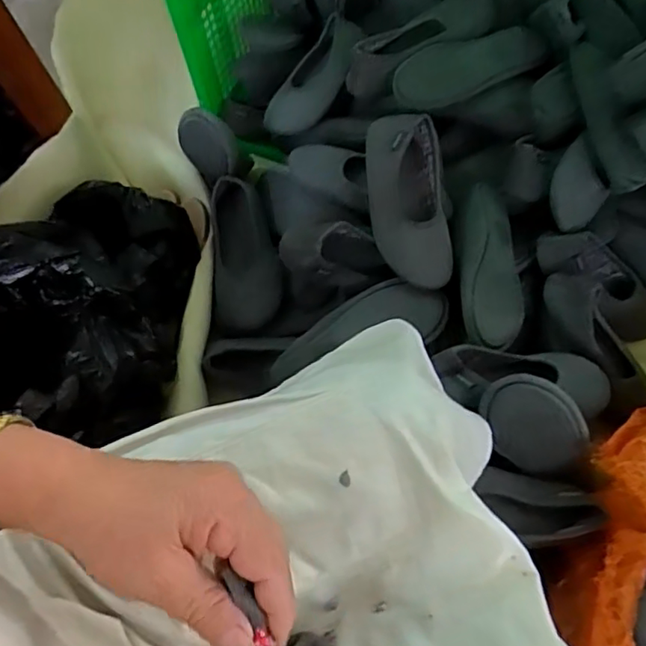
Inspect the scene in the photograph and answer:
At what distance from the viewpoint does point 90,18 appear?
1168mm

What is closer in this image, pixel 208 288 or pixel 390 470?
pixel 390 470

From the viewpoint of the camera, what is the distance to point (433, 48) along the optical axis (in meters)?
0.868

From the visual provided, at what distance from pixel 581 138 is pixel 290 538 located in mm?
684

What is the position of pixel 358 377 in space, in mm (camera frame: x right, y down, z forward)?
(26, 40, 422)

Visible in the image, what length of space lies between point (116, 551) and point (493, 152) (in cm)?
76.6

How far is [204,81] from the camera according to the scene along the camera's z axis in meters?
0.999

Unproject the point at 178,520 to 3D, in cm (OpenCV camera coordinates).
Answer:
(-6.5, 8.9, 26.4)

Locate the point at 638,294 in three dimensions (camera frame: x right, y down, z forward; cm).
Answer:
(46.7, -4.3, 86.5)

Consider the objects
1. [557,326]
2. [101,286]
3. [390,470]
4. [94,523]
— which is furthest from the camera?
[557,326]

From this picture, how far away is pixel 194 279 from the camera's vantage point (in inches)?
32.74

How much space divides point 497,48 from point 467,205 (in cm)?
27.2

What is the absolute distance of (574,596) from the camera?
60.0cm

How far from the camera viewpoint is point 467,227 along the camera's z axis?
29.61 inches

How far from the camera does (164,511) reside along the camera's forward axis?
267 mm

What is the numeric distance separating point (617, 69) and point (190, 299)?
2.115 ft

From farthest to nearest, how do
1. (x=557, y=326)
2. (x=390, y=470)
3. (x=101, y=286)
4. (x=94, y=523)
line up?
1. (x=557, y=326)
2. (x=101, y=286)
3. (x=390, y=470)
4. (x=94, y=523)

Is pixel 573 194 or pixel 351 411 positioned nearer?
pixel 351 411

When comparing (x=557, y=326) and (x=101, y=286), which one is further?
(x=557, y=326)

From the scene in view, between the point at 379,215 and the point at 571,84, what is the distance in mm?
326

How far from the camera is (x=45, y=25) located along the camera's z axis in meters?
1.119

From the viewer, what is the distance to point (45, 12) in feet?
3.600

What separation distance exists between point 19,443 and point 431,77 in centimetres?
76.8
